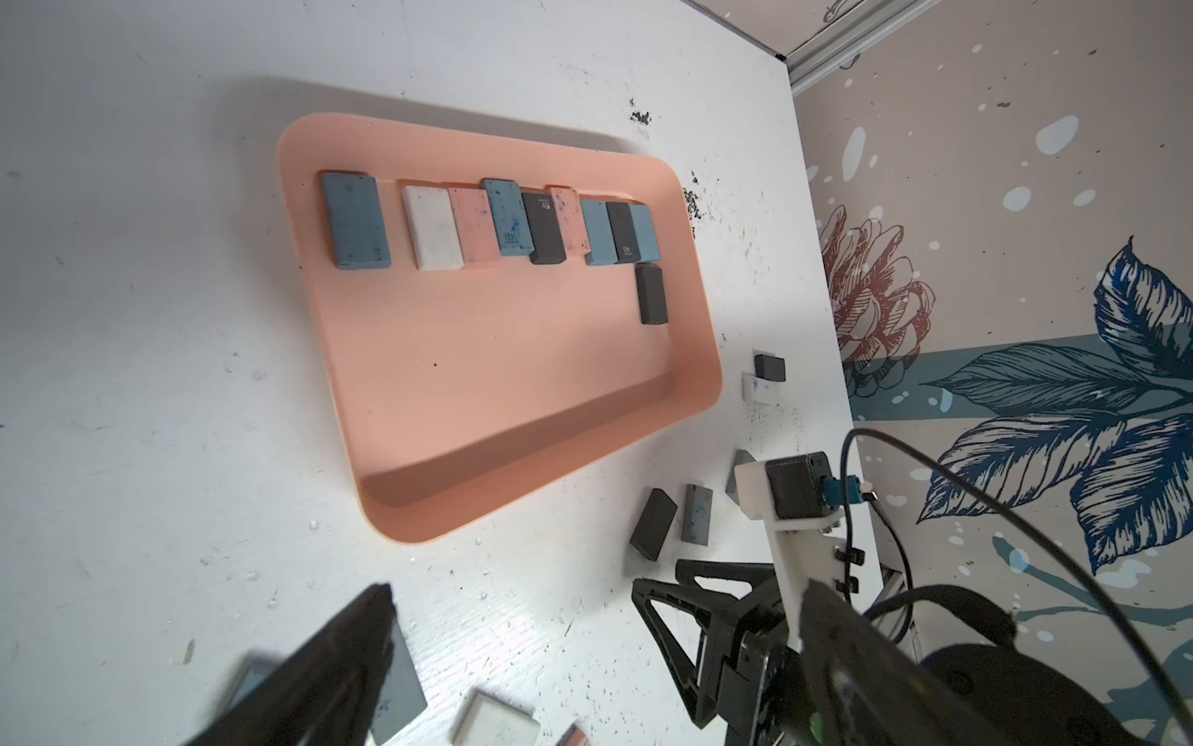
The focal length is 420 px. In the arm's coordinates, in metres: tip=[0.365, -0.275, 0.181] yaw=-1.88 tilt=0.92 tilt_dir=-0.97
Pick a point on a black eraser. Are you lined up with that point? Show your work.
Black eraser: pixel (653, 523)
Where the gripper would land if lowered vertically: (417, 531)
Error right in the image ≈ 0.189 m
Error up in the image ≈ -0.015 m
Image right, in the arm's axes = (cos(yaw), sin(yaw)) = (cos(-1.88), sin(-1.88)) = (-0.304, -0.953)
Image up, in the arm's axes = (-sin(yaw), cos(yaw)) = (0.953, -0.304)
Move = error right · image right + error up · image up = 0.189 · (-0.304, -0.953) + (-0.015) · (0.953, -0.304) = (-0.072, -0.176) m
New position = tip + move = (0.365, -0.275) + (-0.072, -0.176) = (0.293, -0.451) m
Distance to move = √((-0.072)² + (-0.176)²) = 0.190 m
Lined up (within 0.02 m)? 0.190 ≥ 0.02, so no
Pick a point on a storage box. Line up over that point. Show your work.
Storage box: pixel (492, 368)
Where the gripper would land if lowered vertically: (417, 531)
Error right in the image ≈ 0.047 m
Error up in the image ≈ 0.083 m
Image right, in the arm's axes = (cos(yaw), sin(yaw)) = (cos(-1.88), sin(-1.88)) = (-0.304, -0.953)
Image up, in the arm's axes = (-sin(yaw), cos(yaw)) = (0.953, -0.304)
Move = error right · image right + error up · image up = 0.047 · (-0.304, -0.953) + 0.083 · (0.953, -0.304) = (0.065, -0.070) m
New position = tip + move = (0.365, -0.275) + (0.065, -0.070) = (0.430, -0.345) m
Distance to move = √(0.065² + (-0.070)²) = 0.096 m
Lined up already (within 0.02 m)? 0.096 ≥ 0.02, so no
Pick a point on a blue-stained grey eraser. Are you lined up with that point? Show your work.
Blue-stained grey eraser: pixel (697, 523)
Where the gripper would land if lowered vertically: (417, 531)
Error right in the image ≈ 0.238 m
Error up in the image ≈ -0.018 m
Image right, in the arm's axes = (cos(yaw), sin(yaw)) = (cos(-1.88), sin(-1.88)) = (-0.304, -0.953)
Image up, in the arm's axes = (-sin(yaw), cos(yaw)) = (0.953, -0.304)
Move = error right · image right + error up · image up = 0.238 · (-0.304, -0.953) + (-0.018) · (0.953, -0.304) = (-0.090, -0.221) m
New position = tip + move = (0.365, -0.275) + (-0.090, -0.221) = (0.275, -0.496) m
Distance to move = √((-0.090)² + (-0.221)²) = 0.239 m
Lined up (within 0.02 m)? 0.239 ≥ 0.02, so no
